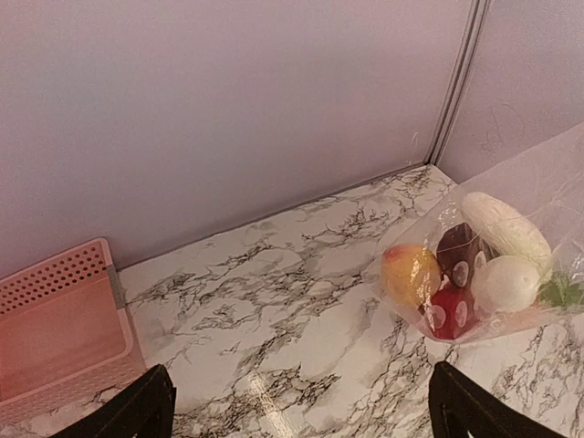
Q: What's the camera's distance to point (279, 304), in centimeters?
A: 45.9 cm
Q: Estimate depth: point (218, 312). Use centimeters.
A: 43.8 cm
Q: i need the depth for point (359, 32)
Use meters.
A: 0.447 m
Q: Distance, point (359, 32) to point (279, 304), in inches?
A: 18.4 in
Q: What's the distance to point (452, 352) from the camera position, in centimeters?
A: 40.9 cm
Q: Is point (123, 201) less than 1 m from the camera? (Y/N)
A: Y
